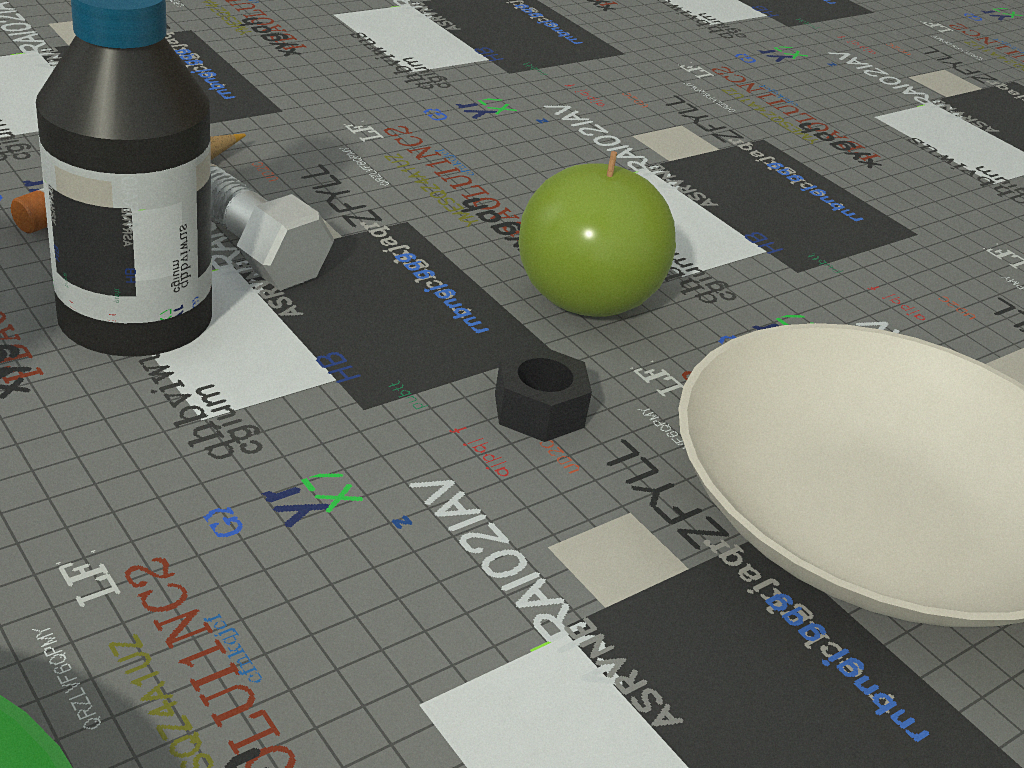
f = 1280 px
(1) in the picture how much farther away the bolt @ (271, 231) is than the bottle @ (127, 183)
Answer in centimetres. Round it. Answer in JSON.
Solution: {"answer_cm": 7}
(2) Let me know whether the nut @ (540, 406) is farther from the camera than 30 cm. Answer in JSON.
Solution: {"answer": true}
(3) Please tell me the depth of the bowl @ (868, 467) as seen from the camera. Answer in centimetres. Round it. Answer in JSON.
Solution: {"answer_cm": 47}
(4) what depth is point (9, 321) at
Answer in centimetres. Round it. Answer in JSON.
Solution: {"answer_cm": 48}
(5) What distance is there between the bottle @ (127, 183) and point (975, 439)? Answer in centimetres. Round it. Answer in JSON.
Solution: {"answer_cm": 32}
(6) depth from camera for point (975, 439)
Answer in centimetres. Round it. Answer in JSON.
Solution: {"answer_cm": 48}
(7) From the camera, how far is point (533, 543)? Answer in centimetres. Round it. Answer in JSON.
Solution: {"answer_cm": 42}
